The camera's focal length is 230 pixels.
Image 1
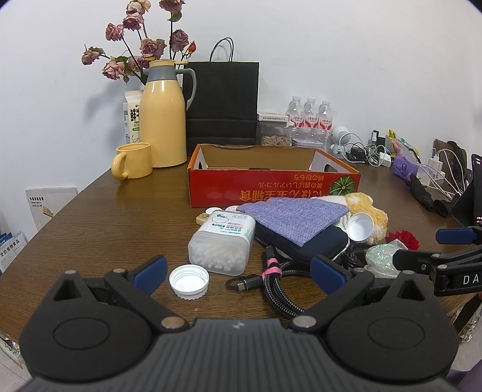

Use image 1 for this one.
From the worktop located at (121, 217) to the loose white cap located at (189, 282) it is 21 cm.
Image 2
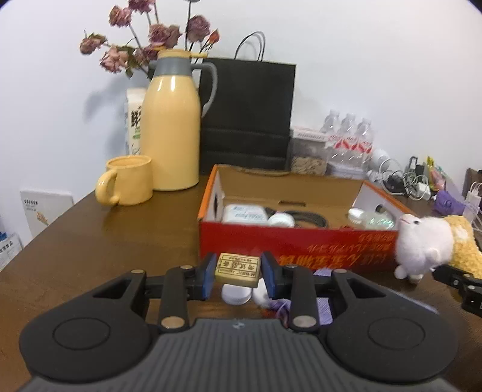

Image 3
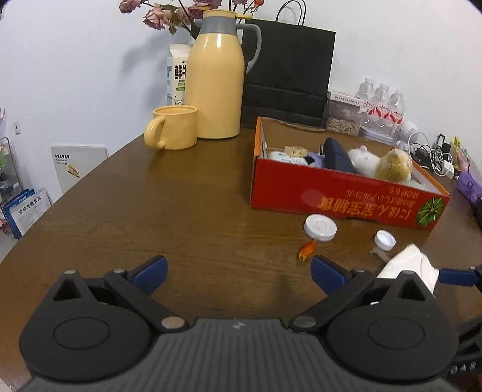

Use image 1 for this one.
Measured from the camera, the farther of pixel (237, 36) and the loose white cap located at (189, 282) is pixel (237, 36).
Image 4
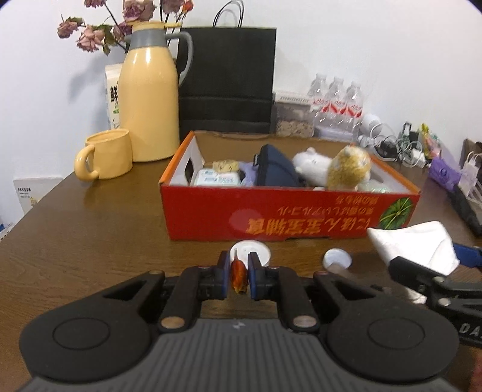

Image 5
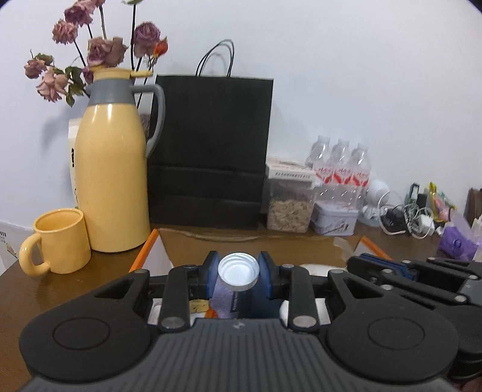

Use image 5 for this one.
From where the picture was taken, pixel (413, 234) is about 52 cm away.
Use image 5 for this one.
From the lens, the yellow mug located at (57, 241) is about 24 cm away.
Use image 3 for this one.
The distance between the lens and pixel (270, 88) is 55 cm.
